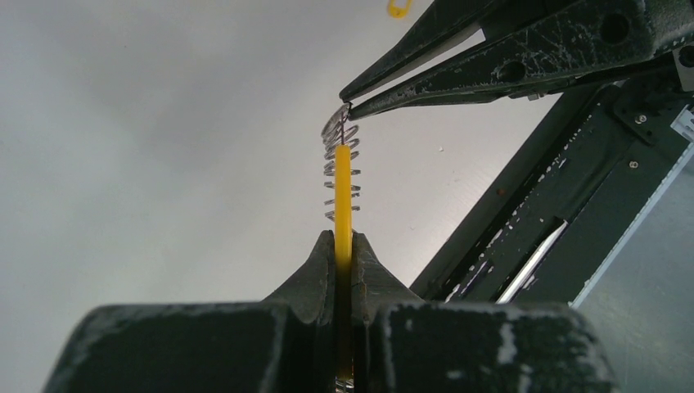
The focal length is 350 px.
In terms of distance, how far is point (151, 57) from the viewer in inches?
15.02

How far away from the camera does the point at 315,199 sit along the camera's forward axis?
390mm

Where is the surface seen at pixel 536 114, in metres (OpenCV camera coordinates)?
(0.219, -0.100, 0.412)

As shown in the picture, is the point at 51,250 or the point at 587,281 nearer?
the point at 51,250

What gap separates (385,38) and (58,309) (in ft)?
1.508

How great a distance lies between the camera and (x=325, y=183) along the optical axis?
1.233ft

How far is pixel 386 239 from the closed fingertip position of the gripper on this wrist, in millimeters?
250

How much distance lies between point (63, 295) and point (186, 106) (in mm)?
237

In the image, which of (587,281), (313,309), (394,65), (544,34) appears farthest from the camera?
(587,281)

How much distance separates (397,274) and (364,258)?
0.971ft

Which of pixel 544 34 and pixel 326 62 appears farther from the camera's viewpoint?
pixel 326 62

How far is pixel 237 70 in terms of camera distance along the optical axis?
38.8 centimetres

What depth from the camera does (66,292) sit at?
36.8 cm

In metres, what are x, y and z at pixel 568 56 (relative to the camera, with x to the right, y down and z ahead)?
(0.067, -0.044, 0.107)

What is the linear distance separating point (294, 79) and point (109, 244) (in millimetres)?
266

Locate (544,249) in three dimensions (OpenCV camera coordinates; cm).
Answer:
(22.4, 5.7, 40.4)

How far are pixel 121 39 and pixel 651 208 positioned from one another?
63.3 cm

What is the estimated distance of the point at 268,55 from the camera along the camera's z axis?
0.391m

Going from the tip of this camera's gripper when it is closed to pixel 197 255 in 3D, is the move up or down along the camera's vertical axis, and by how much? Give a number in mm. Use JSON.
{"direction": "down", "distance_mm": 43}

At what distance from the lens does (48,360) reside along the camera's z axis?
364mm

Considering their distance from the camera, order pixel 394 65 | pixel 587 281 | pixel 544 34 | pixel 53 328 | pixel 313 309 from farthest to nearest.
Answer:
pixel 587 281 > pixel 53 328 > pixel 394 65 > pixel 544 34 > pixel 313 309

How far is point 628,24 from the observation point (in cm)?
9.2

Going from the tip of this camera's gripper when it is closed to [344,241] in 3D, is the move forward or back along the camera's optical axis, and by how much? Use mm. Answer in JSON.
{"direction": "back", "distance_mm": 32}

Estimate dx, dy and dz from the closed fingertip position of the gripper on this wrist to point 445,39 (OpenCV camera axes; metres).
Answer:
(0.039, -0.078, -0.015)

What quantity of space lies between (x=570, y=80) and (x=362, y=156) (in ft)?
0.878

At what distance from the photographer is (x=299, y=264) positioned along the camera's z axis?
0.387 metres

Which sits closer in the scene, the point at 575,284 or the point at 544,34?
the point at 544,34
